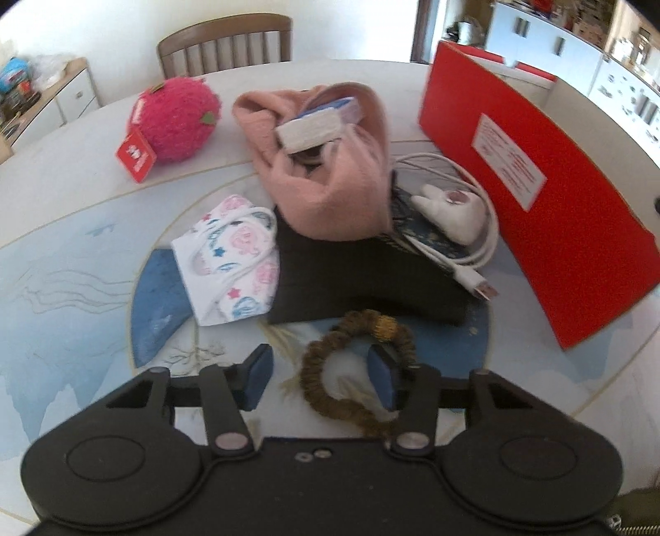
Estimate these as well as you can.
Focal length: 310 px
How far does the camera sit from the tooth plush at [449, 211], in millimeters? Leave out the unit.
204

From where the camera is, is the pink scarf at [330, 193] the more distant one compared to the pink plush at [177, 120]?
No

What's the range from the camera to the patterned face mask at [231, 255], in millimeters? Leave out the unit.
205

